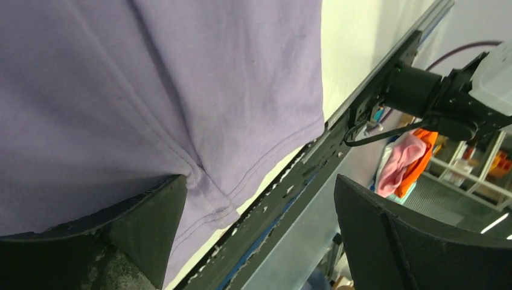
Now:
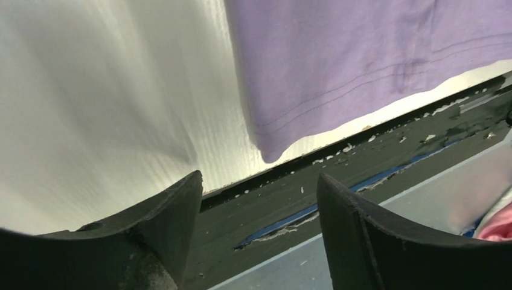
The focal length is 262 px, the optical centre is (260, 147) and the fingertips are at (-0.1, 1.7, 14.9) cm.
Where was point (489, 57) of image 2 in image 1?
[291, 148]
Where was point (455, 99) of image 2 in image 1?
[294, 161]
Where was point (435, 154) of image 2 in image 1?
[302, 194]
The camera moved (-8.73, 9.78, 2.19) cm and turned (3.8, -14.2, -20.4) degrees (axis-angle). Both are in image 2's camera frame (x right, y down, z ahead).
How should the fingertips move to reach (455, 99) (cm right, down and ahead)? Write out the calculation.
In image 1: (294, 161)
Lens distortion: small
Corrected for the turn = (294, 161) rotated by (-3.8, 14.2, 20.4) degrees = (352, 203)
Parallax in y = 203 − 99 = 104 px
Pixels from centre = 203 − 147 = 56 px
Depth = (focal length × move down − pixels from centre × move ahead) ÷ parallax = (262 × 9.78 − 56 × 2.19) ÷ 104 = (2562.36 − 122.64) ÷ 104 = 2439.72 ÷ 104 = 23.5 cm
Right of the camera ≈ 17.8 cm
Down from the camera ≈ -4.3 cm
From the fingertips = (right, down, depth) − fingertips = (17.8, -4.3, 23.5) − (-0.1, 1.7, 14.9) = (17.9, -6.0, 8.6) cm
Between the fingers? no
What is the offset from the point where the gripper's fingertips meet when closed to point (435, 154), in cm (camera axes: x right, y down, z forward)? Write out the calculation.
In image 1: (302, 194)
Lens distortion: small
Corrected for the turn = (302, 194) rotated by (-3.8, 14.2, 20.4) degrees = (348, 240)
Parallax in x = 348 − 435 = -87 px
Pixels from centre = 348 − 260 = 88 px
Depth = (focal length × move right − pixels from centre × move ahead) ÷ parallax = (262 × (-8.73) − 88 × 2.19) ÷ (-87) = (-2287.26 − 192.72) ÷ (-87) = -2479.98 ÷ (-87) = 28.5 cm
Right of the camera ≈ 19.3 cm
Down from the camera ≈ 0.8 cm
From the fingertips = (right, down, depth) − fingertips = (19.3, 0.8, 28.5) − (-0.1, 1.7, 14.9) = (19.4, -0.9, 13.6) cm
Between the fingers? no
